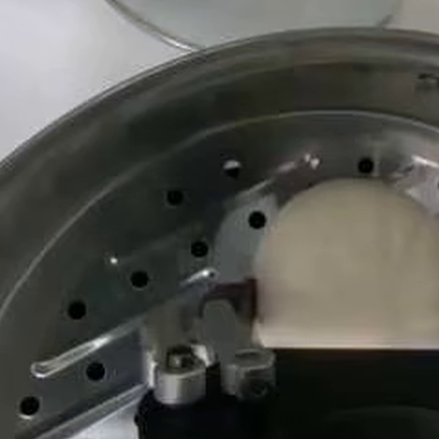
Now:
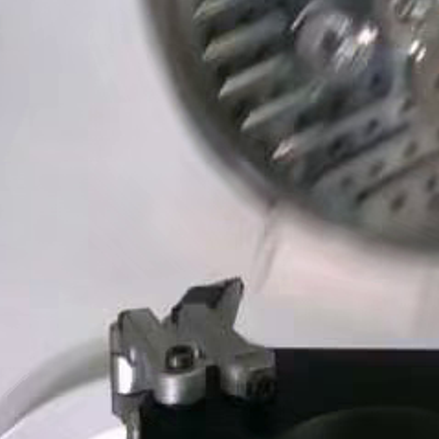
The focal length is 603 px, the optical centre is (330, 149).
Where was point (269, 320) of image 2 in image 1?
out of view
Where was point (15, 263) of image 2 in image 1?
out of view
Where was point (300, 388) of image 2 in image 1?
on the gripper
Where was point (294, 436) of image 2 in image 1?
on the gripper
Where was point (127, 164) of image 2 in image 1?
out of view
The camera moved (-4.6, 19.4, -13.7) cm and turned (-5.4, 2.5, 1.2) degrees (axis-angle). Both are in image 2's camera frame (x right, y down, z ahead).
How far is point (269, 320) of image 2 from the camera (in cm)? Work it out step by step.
In image 1: out of view, so can't triangulate
Depth ≈ 47.6 cm
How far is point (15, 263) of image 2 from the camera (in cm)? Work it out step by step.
In image 1: out of view, so can't triangulate
Depth ≈ 45.2 cm
